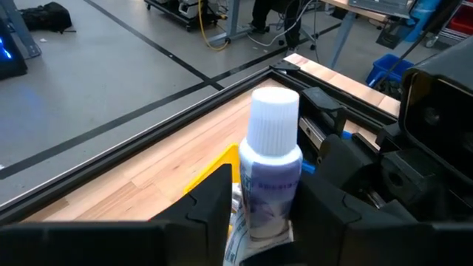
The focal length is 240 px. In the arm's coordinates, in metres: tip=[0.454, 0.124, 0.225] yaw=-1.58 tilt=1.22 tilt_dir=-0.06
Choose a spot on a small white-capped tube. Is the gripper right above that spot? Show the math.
Small white-capped tube: at (270, 174)
Going straight down, the gripper lands at: (260, 176)
Offset right in the image ≈ -0.003 m
Offset up in the image ≈ -0.020 m
Image right, in the arm's axes = (cos(yaw), sin(yaw)) = (cos(-1.58), sin(-1.58)) = (-0.009, -1.000)
Image up, in the arm's axes = (-sin(yaw), cos(yaw)) = (1.000, -0.009)
Move = offset right × image right + offset up × image up = -0.003 × (-0.009, -1.000) + (-0.020) × (1.000, -0.009) = (-0.020, 0.003) m
New position = tip + move = (0.454, 0.124) + (-0.020, 0.003) = (0.434, 0.127) m
Distance to move = √((-0.020)² + 0.003²) = 0.02022 m
Lined up (within 0.02 m)? 0.02022 ≥ 0.02, so no
